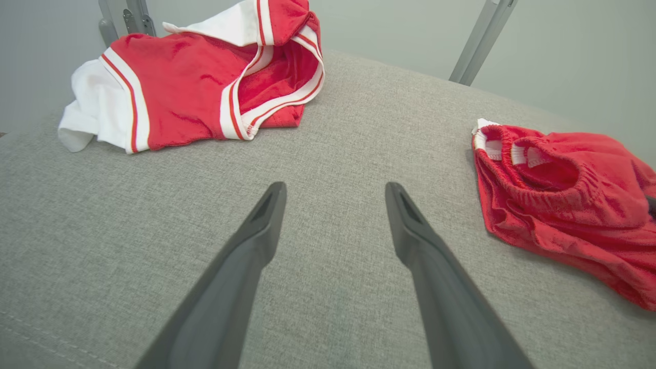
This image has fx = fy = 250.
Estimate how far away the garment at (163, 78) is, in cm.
22.4
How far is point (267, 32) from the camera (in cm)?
23.8
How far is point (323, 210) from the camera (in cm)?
18.4
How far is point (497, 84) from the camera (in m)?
0.691
